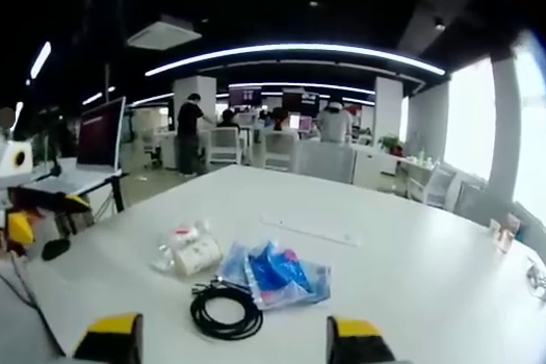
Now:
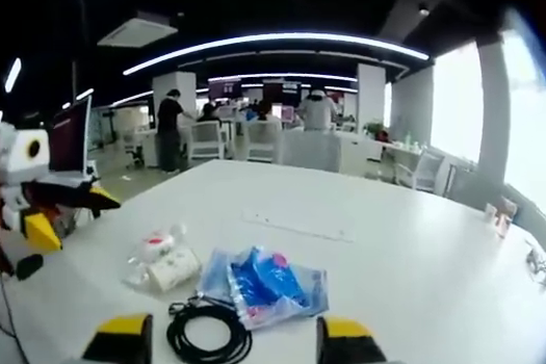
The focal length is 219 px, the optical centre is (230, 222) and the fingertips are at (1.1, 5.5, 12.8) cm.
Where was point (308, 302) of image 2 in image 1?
[313, 290]
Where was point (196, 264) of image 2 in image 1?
[218, 254]
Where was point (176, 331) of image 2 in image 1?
[197, 307]
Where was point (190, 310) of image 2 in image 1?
[210, 291]
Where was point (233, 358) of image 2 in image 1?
[246, 332]
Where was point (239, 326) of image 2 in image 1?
[253, 306]
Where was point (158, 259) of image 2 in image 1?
[185, 247]
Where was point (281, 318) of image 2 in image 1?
[289, 301]
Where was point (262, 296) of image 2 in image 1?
[274, 282]
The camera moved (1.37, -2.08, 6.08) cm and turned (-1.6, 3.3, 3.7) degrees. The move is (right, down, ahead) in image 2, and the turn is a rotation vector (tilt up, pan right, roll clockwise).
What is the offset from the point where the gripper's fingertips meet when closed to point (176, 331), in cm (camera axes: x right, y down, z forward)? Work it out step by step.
Same point in image 1: (197, 307)
Lens distortion: too large to triangulate
Estimated depth ≈ 27.6 cm
Right of the camera ≈ -7.7 cm
Down from the camera ≈ 15.5 cm
From the fingertips = (right, down, depth) - fingertips = (-7.7, 15.5, 27.6) - (1.1, 5.5, 12.8) = (-8.8, 10.0, 14.8) cm
If I closed now, would that point be between the fingertips? no
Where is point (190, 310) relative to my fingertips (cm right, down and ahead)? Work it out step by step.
Same point in image 1: (210, 291)
Lens distortion: too large to triangulate
Estimated depth ≈ 30.8 cm
Right of the camera ≈ -6.1 cm
Down from the camera ≈ 13.4 cm
From the fingertips = (right, down, depth) - fingertips = (-6.1, 13.4, 30.8) - (1.1, 5.5, 12.8) = (-7.2, 7.9, 18.0) cm
If I closed now, would that point be between the fingertips? no
